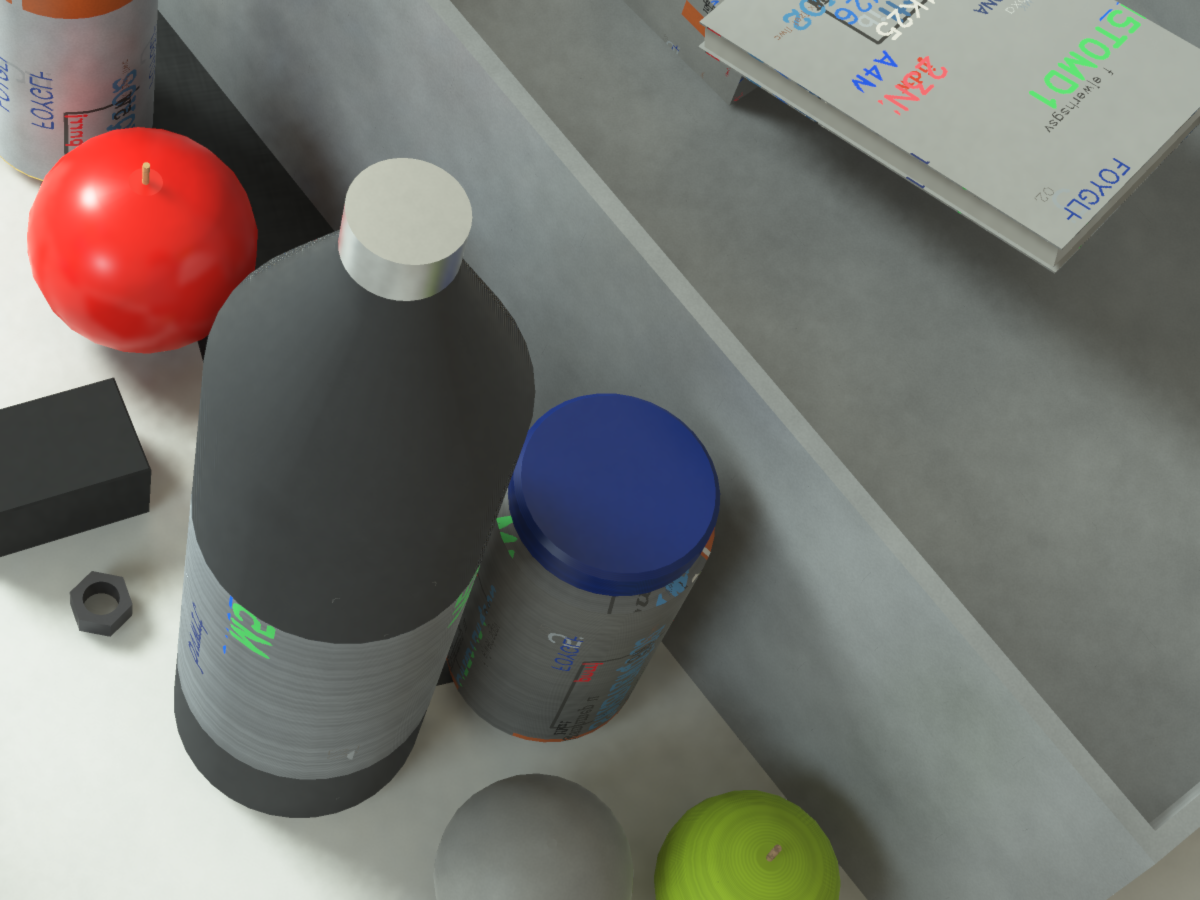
the bottle near (343, 496) camera distance (m) = 0.559
depth reading for the jar near (584, 566) (m) = 0.676
the nut near (98, 587) observed depth (m) = 0.785
line length the jar near (584, 566) to the spot at (202, 492) (m) = 0.126
the spot at (815, 801) observed depth (m) = 0.789
depth to the spot at (265, 741) (m) = 0.706
